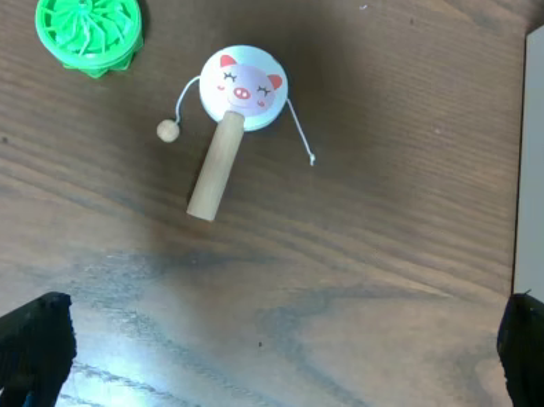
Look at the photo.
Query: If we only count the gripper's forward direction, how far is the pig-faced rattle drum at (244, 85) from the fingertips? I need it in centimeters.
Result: Roughly 17.3 centimeters
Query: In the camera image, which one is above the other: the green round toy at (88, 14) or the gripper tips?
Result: The green round toy at (88, 14)
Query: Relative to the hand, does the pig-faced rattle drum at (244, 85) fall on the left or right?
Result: Left
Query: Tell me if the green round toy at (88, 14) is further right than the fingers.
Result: No
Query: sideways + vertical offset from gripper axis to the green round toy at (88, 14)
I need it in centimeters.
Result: 9.7 centimeters left, then 3.9 centimeters up
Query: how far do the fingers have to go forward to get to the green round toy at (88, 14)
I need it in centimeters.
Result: Roughly 16.5 centimeters
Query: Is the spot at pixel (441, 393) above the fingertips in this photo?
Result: No
